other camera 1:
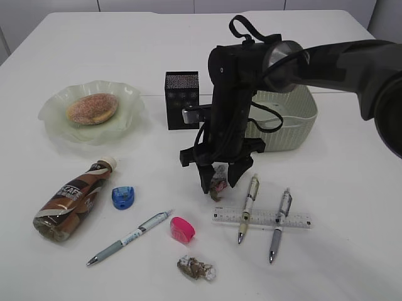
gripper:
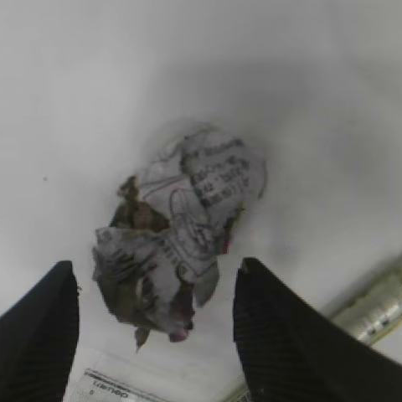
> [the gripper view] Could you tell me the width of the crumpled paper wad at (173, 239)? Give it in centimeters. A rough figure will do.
3 cm
